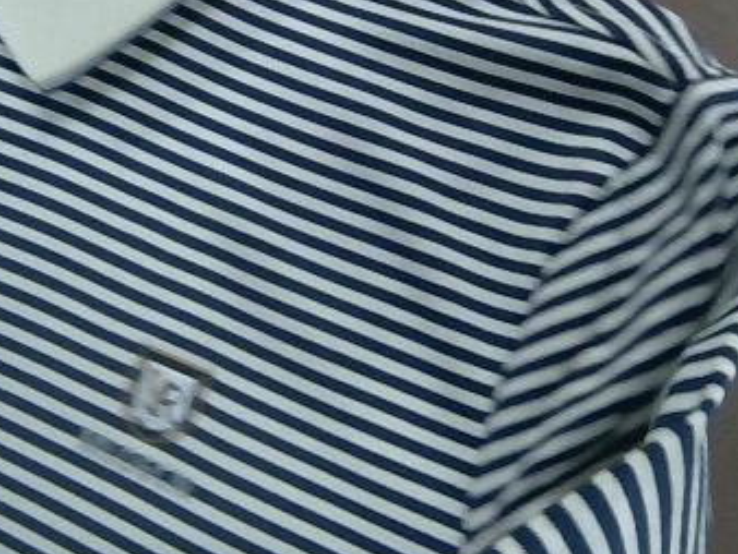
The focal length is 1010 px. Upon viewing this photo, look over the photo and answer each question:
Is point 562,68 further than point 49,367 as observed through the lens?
No

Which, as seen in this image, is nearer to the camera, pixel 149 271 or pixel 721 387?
pixel 721 387

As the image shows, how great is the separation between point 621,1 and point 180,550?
0.171 m

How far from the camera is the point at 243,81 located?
0.879 feet

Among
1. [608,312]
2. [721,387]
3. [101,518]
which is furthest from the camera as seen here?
[101,518]

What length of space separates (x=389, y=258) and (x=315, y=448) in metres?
0.049

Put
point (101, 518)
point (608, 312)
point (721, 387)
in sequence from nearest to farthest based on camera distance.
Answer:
point (721, 387), point (608, 312), point (101, 518)

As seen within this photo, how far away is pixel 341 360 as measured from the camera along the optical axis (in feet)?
0.810

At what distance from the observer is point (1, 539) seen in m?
0.257

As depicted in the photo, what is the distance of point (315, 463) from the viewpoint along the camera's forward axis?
0.243m

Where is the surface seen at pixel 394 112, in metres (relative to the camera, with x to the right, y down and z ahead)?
(0.006, -0.042, 0.256)

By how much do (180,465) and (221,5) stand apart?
4.82 inches

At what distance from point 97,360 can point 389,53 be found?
10.9 centimetres

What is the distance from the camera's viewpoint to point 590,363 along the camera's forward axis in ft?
0.757

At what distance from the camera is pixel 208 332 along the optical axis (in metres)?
0.256

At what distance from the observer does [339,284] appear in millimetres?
251

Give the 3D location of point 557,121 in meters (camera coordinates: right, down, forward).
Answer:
(0.046, -0.038, 0.244)

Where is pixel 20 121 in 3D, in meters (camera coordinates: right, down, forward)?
(-0.096, -0.043, 0.277)

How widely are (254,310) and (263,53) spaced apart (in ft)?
0.228

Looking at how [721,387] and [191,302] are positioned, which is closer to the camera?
[721,387]

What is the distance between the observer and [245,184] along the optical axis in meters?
0.262

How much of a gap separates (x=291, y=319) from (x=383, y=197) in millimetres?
38

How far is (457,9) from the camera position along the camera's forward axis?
0.258 metres
